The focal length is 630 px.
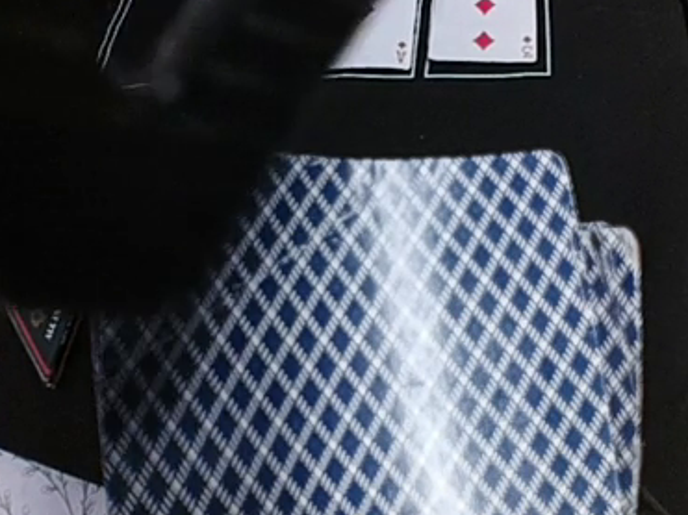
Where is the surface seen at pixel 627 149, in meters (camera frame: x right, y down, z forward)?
(0.141, -0.052, 0.289)

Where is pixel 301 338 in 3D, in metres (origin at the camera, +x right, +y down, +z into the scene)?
(-0.005, 0.009, 0.070)

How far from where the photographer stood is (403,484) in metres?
0.067

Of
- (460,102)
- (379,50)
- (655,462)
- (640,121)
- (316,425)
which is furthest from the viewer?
(379,50)

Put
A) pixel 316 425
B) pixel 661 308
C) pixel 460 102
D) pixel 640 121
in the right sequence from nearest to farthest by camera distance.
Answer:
pixel 316 425 < pixel 661 308 < pixel 640 121 < pixel 460 102

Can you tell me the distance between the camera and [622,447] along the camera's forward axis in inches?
2.73

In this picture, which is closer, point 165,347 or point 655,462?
point 165,347

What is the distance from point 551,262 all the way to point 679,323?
0.707ft

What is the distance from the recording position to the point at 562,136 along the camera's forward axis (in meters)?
0.304

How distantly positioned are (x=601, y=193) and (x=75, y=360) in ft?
0.974

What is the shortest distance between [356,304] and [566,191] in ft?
0.101

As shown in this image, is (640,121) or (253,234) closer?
(253,234)

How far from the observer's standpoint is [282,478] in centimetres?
6.6

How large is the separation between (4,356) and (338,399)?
35.5cm

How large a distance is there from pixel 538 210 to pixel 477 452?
3.1 centimetres

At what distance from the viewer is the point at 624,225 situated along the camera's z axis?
0.907 ft

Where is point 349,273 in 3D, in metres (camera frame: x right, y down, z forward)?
(0.001, 0.002, 0.072)

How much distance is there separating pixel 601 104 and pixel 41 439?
1.181 ft

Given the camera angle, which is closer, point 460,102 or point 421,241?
point 421,241

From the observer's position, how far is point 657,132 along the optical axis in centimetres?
28.6

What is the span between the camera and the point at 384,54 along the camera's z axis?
0.351m

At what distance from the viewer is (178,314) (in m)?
0.069

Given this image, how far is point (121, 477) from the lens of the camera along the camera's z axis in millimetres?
64
